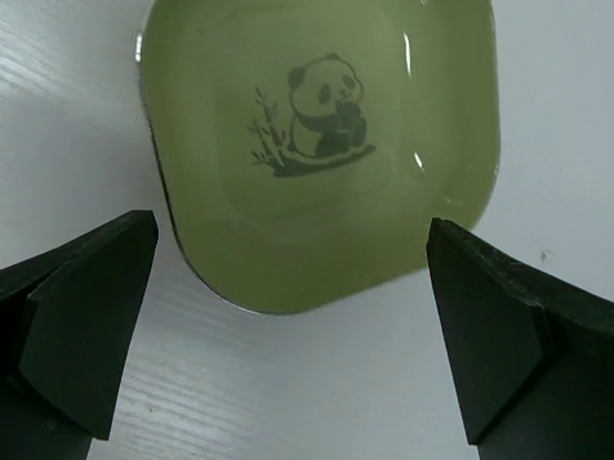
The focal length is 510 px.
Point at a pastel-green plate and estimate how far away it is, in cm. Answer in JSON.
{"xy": [317, 63], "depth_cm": 21.4}
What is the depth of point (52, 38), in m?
0.18
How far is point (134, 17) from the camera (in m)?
0.19
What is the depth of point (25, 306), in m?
0.08
